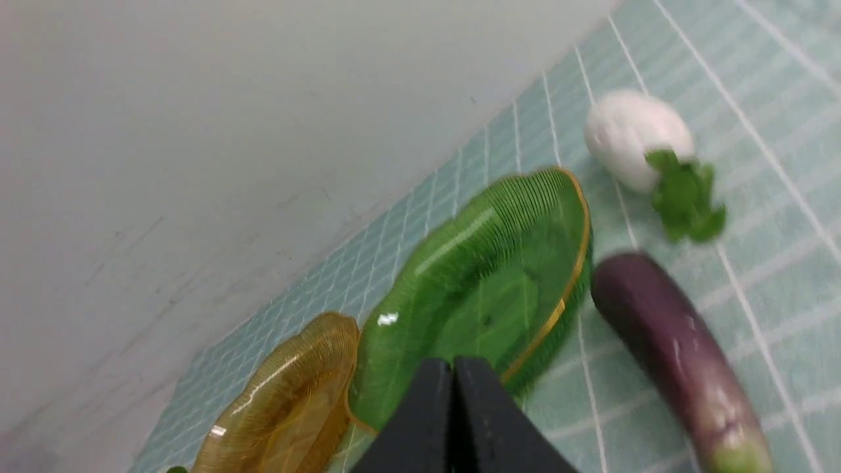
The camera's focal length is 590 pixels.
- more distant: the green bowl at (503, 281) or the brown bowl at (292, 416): the brown bowl
